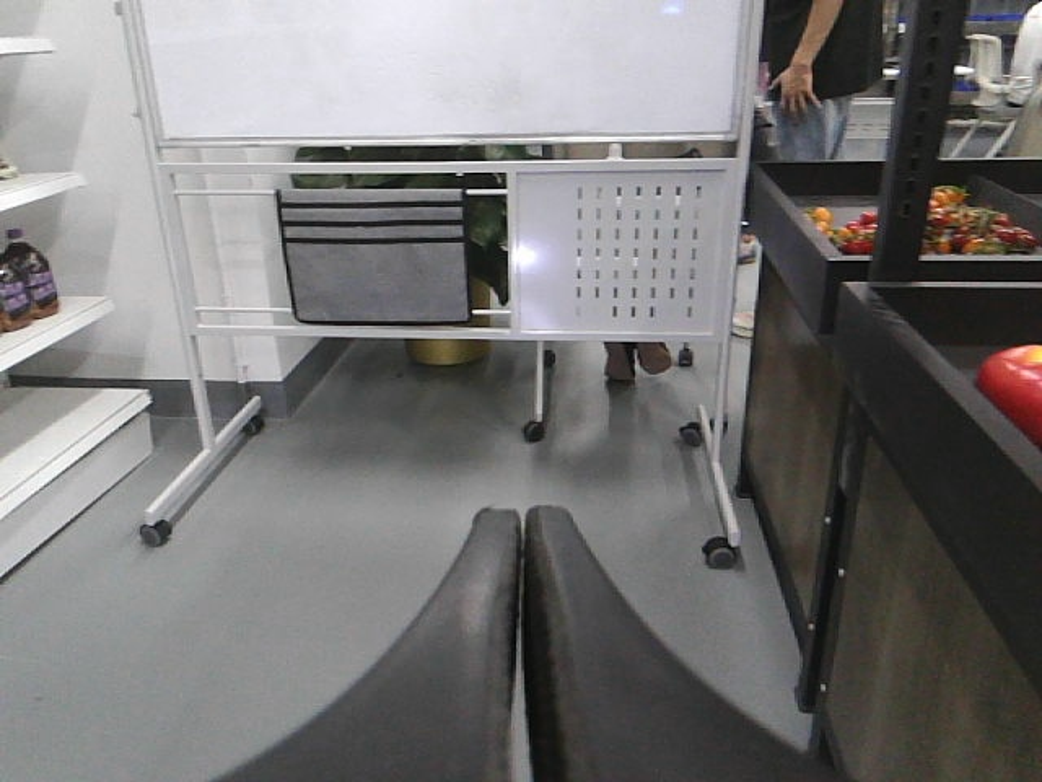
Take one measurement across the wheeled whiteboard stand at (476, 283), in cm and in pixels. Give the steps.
True size ≈ 121.5 cm
Opposite edges: (173, 283), (733, 283)
Size in pixels = 733 - 173 = 560 px
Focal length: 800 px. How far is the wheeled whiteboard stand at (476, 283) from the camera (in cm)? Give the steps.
Depth = focal length * true size / size in pixels = 800 * 121.5 / 560 = 173.6 cm
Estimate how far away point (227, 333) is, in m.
1.851
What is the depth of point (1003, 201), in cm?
143.6
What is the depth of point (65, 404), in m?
2.038
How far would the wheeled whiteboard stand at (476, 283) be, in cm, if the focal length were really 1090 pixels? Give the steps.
Depth = focal length * true size / size in pixels = 1090 * 121.5 / 560 = 236.5 cm
